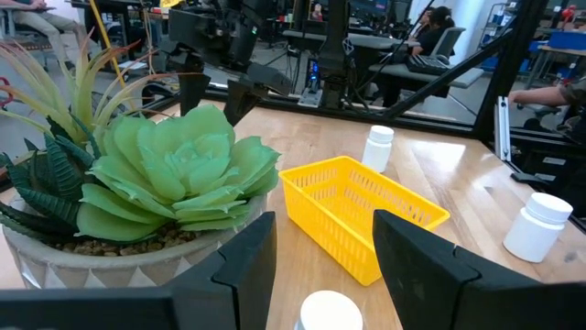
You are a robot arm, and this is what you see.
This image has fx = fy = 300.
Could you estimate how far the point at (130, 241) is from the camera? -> It's roughly 0.127 m from the lens.
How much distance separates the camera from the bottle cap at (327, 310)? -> The camera is 0.157 m from the bottle cap at (327, 310).
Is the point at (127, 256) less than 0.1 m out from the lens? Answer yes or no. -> no
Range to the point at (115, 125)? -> The camera is 0.147 m from the point at (115, 125).
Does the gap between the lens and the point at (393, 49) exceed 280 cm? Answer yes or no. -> no
